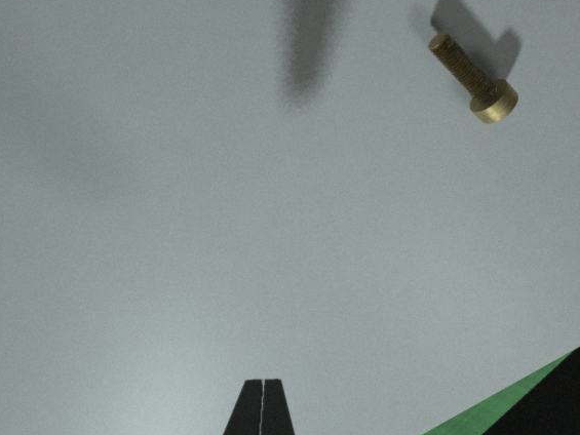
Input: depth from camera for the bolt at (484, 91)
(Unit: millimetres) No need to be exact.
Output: ~155mm
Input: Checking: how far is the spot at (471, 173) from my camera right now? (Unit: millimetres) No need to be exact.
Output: ~182mm
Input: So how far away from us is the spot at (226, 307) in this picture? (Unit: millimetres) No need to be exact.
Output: ~195mm
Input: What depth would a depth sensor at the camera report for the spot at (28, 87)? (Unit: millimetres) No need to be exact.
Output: ~145mm
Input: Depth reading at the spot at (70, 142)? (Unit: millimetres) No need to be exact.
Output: ~155mm
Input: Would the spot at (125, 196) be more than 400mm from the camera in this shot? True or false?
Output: False
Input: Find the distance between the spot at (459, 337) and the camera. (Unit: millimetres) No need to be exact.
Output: ~222mm
